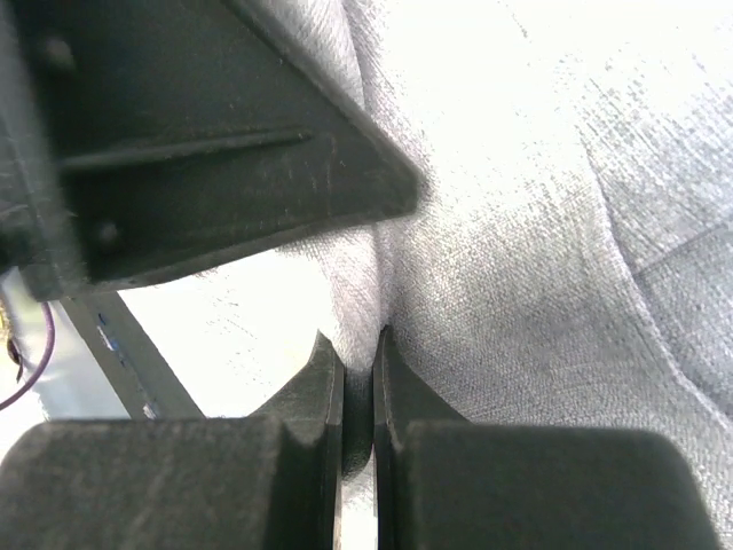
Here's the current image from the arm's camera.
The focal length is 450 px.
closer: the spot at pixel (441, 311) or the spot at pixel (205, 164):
spot at pixel (205, 164)
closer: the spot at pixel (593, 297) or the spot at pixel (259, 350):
spot at pixel (593, 297)
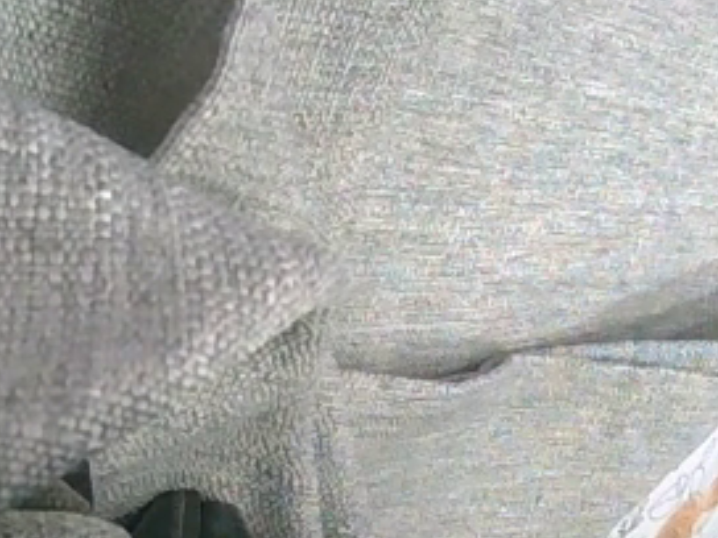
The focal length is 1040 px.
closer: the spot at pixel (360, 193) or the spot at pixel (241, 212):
spot at pixel (241, 212)
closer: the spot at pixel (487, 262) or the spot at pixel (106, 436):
spot at pixel (106, 436)
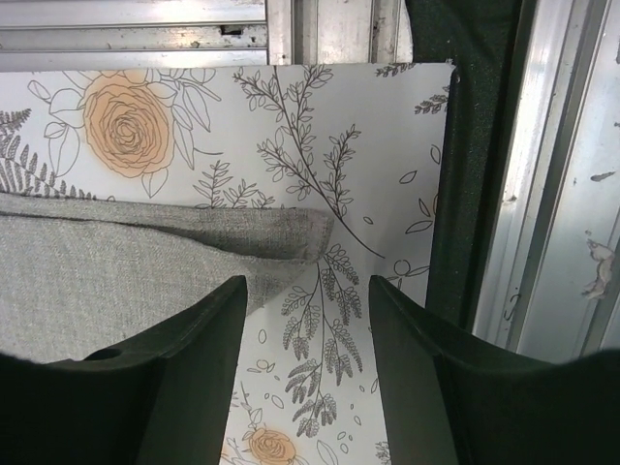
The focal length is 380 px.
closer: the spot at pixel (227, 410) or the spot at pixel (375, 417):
spot at pixel (227, 410)
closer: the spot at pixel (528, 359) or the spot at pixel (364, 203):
spot at pixel (528, 359)
